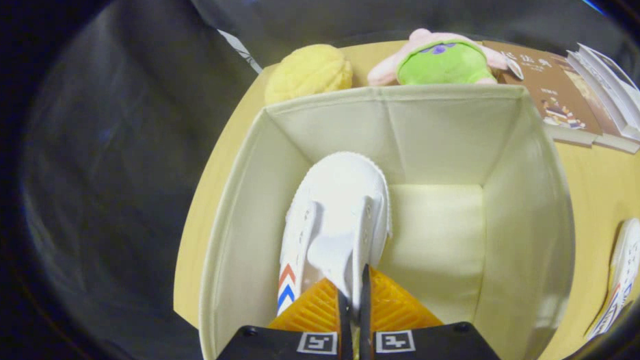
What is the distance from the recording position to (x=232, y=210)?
0.152 m

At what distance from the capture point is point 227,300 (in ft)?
0.428

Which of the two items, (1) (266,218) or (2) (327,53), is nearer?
(1) (266,218)

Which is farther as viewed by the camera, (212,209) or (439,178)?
(212,209)

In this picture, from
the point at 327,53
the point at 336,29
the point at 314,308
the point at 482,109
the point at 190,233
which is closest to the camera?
the point at 314,308

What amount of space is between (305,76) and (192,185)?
503mm

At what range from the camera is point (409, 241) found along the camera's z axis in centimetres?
23.6

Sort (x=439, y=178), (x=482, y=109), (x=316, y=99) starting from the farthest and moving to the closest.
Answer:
(x=439, y=178) → (x=316, y=99) → (x=482, y=109)

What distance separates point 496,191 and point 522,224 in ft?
0.245

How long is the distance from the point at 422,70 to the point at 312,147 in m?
0.186

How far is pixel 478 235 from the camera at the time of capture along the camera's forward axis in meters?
0.197

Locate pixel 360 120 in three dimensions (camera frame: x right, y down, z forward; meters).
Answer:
(0.031, -0.054, 0.171)

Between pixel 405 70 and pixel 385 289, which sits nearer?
pixel 385 289

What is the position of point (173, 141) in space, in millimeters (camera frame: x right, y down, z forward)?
(-440, -131, 552)

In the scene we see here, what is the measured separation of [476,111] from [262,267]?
21.4 centimetres

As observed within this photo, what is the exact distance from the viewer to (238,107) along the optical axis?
1.937ft

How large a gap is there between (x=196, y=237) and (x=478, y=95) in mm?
532

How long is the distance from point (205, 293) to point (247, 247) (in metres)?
0.054

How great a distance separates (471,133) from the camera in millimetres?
143

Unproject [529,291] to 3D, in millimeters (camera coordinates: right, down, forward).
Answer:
(122, 79, 72)

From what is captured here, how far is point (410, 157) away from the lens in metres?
0.204

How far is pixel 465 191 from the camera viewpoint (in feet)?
0.737

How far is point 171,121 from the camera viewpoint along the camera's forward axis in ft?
1.768
